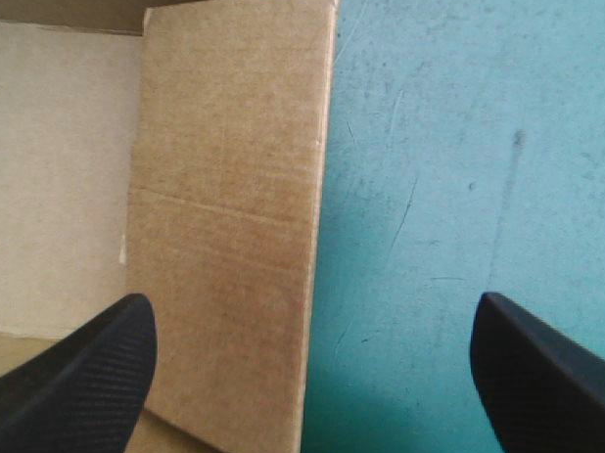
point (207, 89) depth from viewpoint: 19 cm
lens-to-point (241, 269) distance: 18 cm
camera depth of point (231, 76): 18 cm
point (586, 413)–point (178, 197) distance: 16 cm
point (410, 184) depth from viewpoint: 28 cm
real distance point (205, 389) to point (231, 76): 12 cm
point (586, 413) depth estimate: 8 cm
